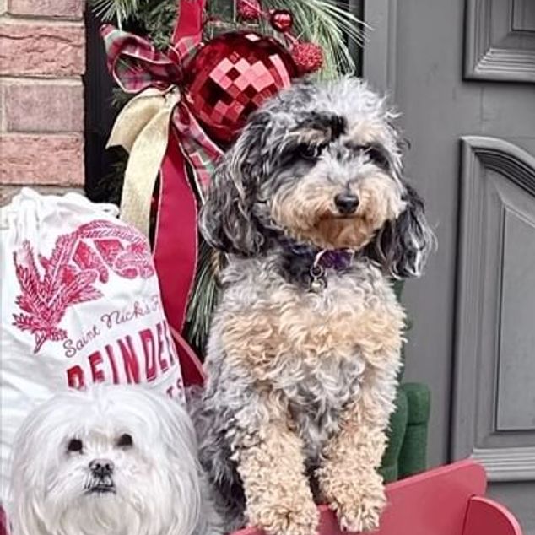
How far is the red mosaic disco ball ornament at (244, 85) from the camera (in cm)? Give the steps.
Edges: (277, 42), (198, 123)
Real size ≈ 17.3 cm
Size in the image = √((277 - 198)² + (123 - 42)²) = 113 px
Focal length ≈ 1170 px
Depth = focal length × real size / size in the image = 1170 × 17.3 / 113 = 179.1 cm
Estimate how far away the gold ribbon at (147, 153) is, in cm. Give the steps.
Edges: (176, 87), (142, 235)
Real size ≈ 23.8 cm
Size in the image = √((176 - 142)² + (235 - 87)²) = 152 px
Depth = focal length × real size / size in the image = 1170 × 23.8 / 152 = 183.2 cm
